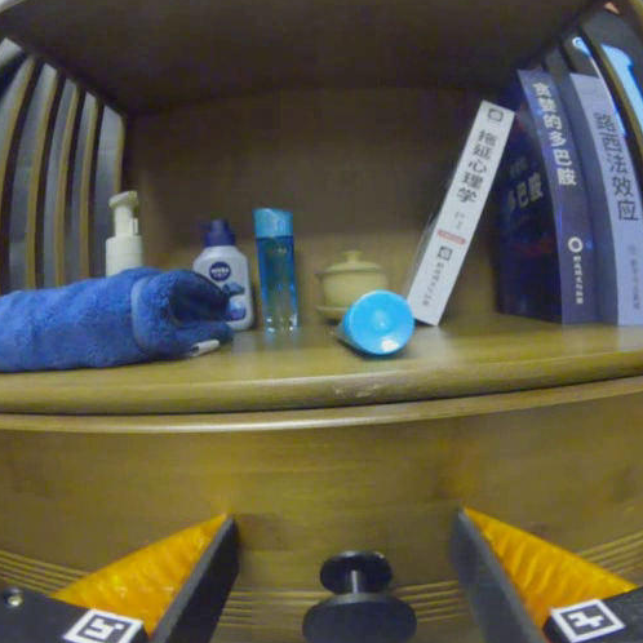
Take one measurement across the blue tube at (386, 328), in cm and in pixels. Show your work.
Real span: about 3.3 cm
Endpoints: (348, 309), (410, 340)
Span in pixels = sqrt((410 - 348)^2 + (340 - 309)^2) = 69 px
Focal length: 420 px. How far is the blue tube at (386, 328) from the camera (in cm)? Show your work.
Depth = focal length * real span / span in pixels = 420 * 3.3 / 69 = 20.1 cm
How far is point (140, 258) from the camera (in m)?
0.402
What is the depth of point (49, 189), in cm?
31.5
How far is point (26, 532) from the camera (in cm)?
14.6
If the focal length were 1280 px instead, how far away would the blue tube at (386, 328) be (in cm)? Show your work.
Depth = focal length * real span / span in pixels = 1280 * 3.3 / 69 = 61.2 cm
